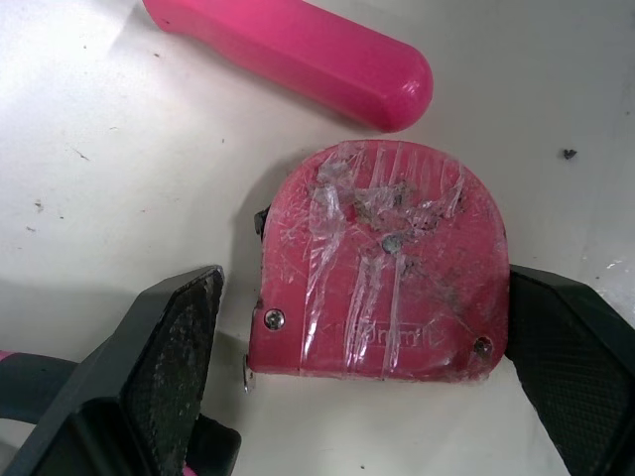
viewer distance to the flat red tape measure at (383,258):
3 in
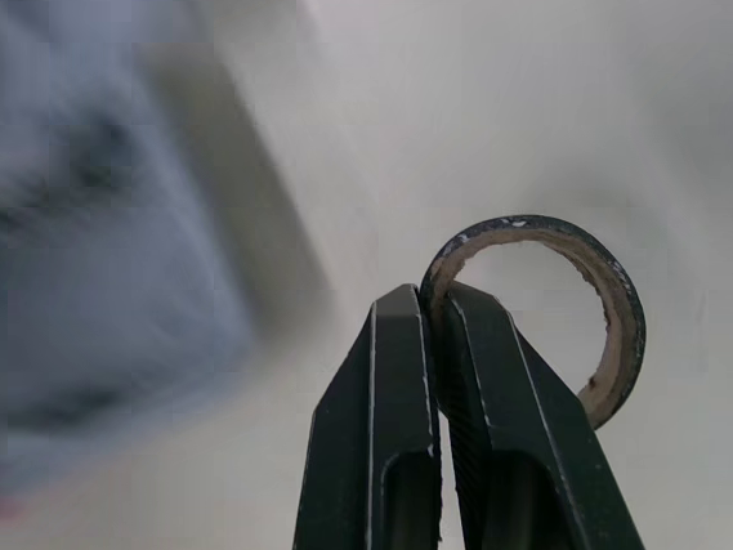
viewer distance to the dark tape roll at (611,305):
3 in
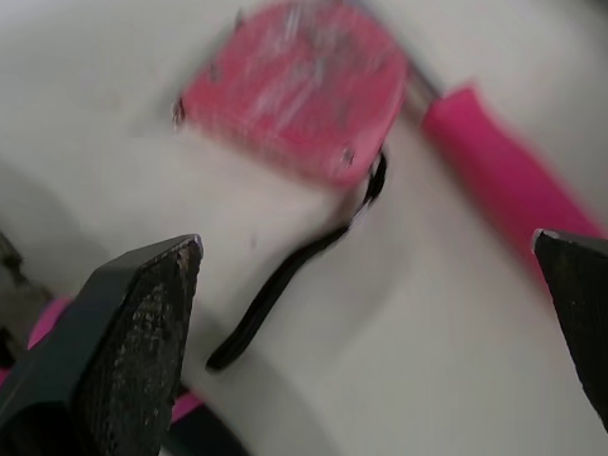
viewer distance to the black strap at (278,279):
5 in
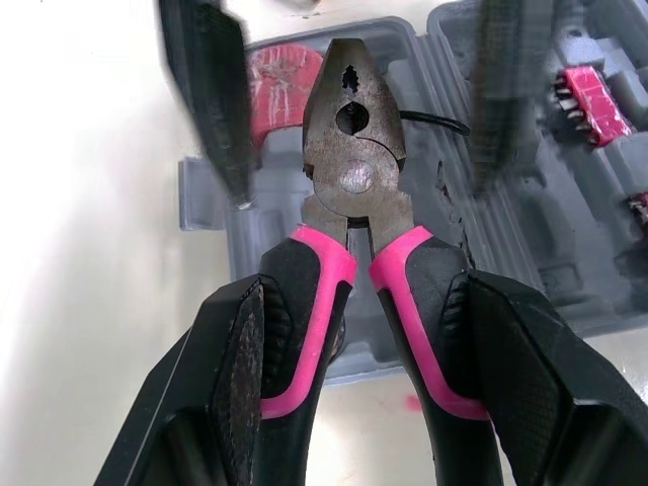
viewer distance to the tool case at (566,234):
7 in
